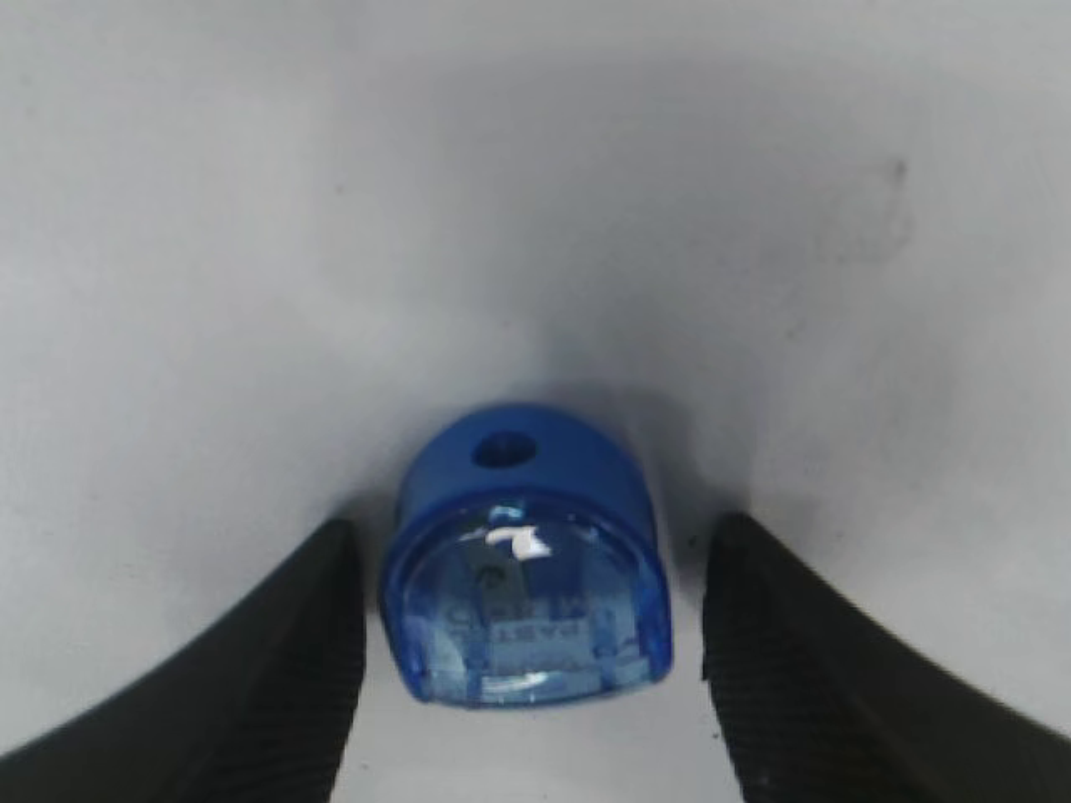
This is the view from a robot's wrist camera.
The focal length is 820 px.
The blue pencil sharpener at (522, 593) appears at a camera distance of 10.1 centimetres.
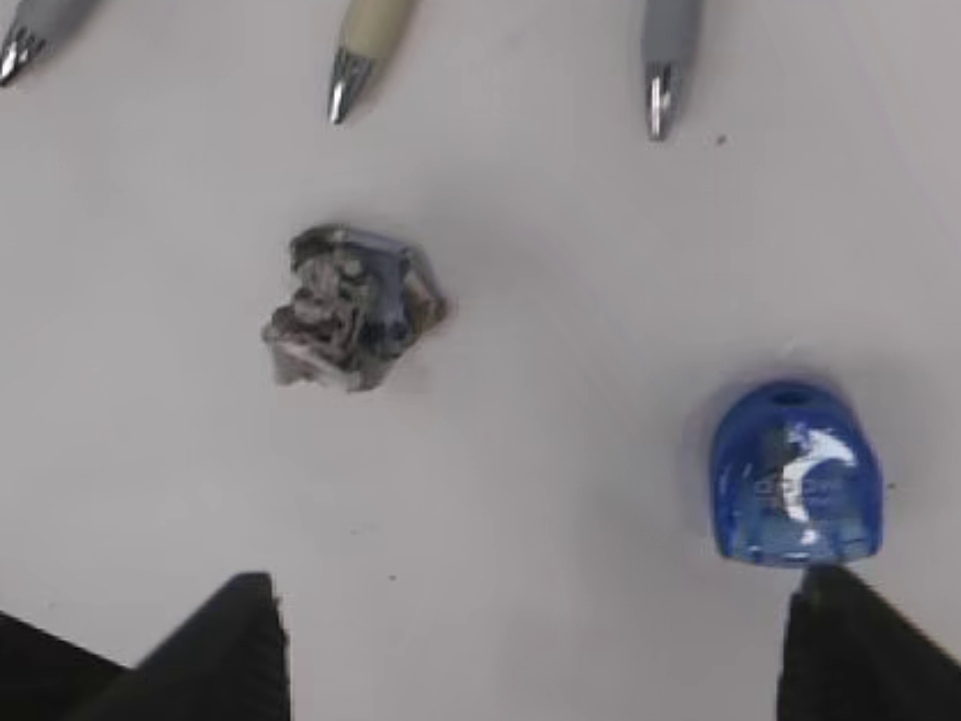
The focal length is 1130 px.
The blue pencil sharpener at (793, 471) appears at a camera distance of 24.6 centimetres.
